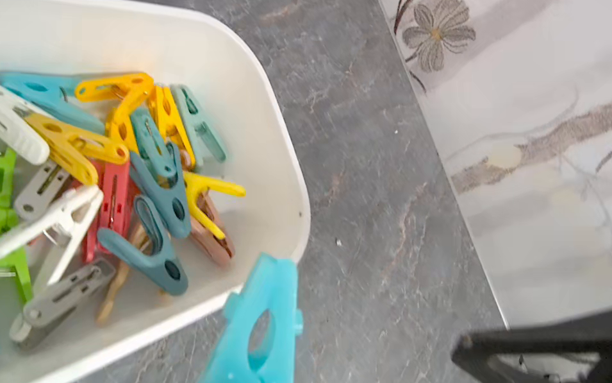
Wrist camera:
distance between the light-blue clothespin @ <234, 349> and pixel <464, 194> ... 0.679 m.
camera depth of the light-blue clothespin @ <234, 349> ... 0.079 m.
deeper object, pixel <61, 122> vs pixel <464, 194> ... Pixel <464, 194>.
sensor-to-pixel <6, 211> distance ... 0.200 m.
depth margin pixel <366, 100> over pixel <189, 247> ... 0.240 m.
